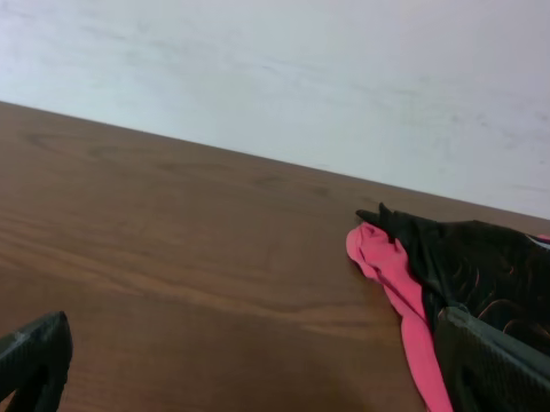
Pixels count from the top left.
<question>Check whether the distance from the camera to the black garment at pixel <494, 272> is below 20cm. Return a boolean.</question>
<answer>False</answer>
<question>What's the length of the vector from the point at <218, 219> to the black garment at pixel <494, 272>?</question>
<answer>30.1cm.</answer>
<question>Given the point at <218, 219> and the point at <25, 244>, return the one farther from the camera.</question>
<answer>The point at <218, 219>.</answer>
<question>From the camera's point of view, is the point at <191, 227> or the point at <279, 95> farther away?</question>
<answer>The point at <279, 95>.</answer>
